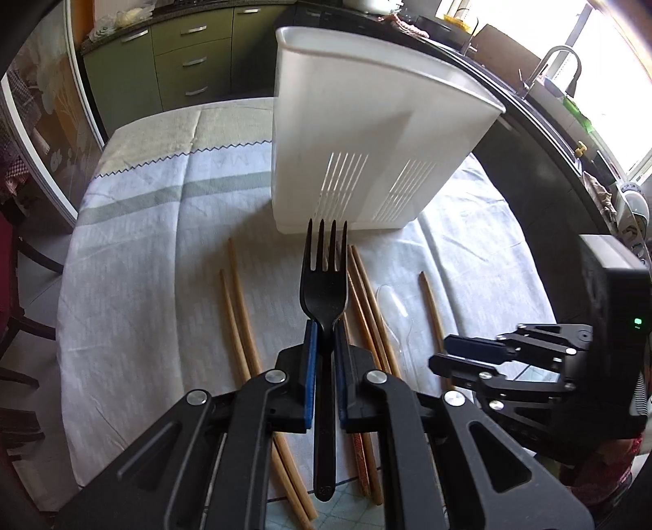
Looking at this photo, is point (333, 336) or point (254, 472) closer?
point (254, 472)

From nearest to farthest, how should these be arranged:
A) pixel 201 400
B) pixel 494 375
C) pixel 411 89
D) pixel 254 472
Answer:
1. pixel 254 472
2. pixel 201 400
3. pixel 411 89
4. pixel 494 375

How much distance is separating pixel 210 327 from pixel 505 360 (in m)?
0.23

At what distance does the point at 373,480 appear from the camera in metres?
0.14

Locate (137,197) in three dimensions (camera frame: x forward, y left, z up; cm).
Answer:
(20.5, 19.8, 7.5)

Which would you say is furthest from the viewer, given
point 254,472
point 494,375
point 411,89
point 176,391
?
point 176,391

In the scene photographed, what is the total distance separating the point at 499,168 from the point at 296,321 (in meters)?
0.87

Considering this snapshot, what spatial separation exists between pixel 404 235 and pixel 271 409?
21.5 centimetres

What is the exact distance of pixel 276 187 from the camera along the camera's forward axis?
163 millimetres

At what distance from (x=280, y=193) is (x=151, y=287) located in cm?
13.3

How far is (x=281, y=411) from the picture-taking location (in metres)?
0.07

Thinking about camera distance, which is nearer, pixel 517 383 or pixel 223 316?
pixel 517 383

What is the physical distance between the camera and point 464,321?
0.22m

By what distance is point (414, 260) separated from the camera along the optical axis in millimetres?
234

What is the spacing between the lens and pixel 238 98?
1.38 metres

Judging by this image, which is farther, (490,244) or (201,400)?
(490,244)

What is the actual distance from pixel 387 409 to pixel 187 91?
1.76m

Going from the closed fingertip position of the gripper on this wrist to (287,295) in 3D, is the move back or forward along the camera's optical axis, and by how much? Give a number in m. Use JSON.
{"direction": "forward", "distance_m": 0.066}

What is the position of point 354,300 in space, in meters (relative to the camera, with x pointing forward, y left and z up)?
(0.202, -0.025, -0.027)

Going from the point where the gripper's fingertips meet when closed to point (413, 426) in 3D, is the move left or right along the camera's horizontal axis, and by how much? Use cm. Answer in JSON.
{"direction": "right", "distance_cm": 2.4}

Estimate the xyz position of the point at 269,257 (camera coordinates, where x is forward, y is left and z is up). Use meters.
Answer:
(0.207, 0.046, 0.008)

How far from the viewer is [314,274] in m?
0.14

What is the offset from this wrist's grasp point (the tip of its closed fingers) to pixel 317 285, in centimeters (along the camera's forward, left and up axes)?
(0.4, 0.3, 2.5)

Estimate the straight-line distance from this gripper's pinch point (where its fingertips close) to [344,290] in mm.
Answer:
25

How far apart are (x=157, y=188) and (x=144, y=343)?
0.521ft

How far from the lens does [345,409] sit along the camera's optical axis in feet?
0.23

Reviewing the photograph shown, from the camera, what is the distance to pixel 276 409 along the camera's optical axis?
6.8cm
